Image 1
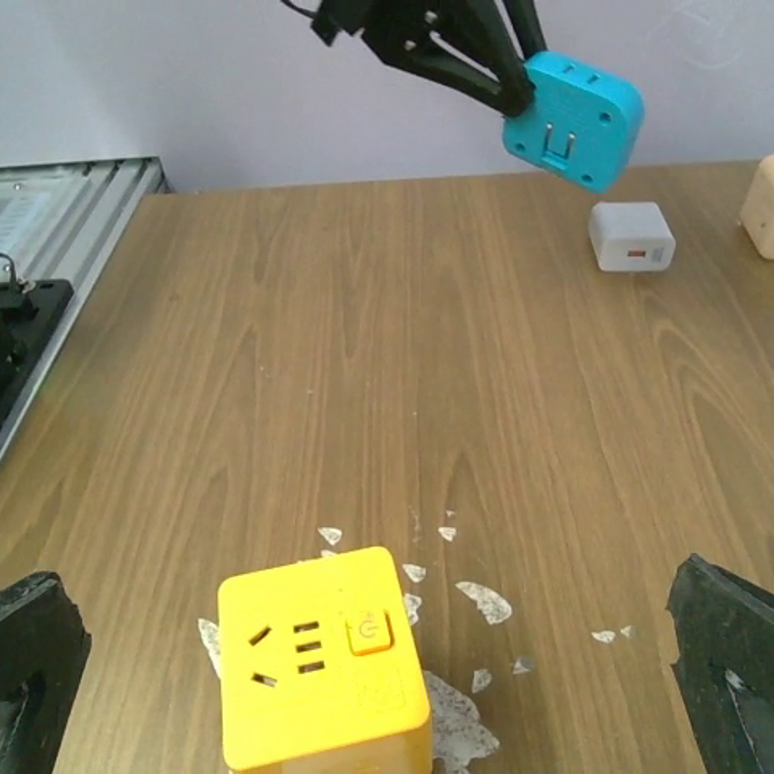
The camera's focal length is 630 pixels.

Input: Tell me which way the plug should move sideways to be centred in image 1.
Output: left
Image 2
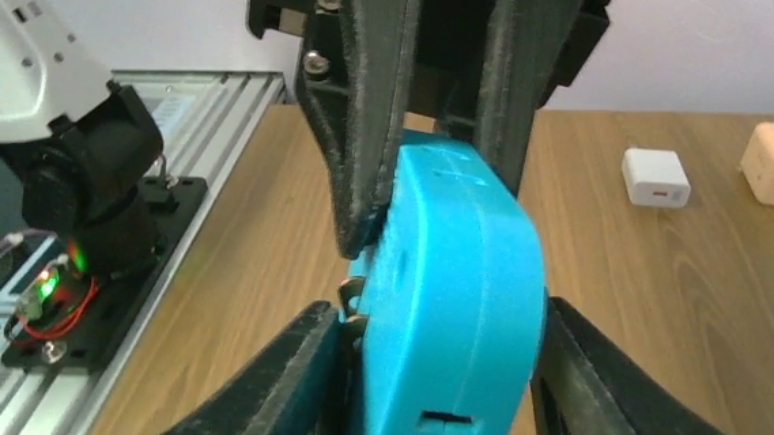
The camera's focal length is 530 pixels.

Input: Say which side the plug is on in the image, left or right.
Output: right
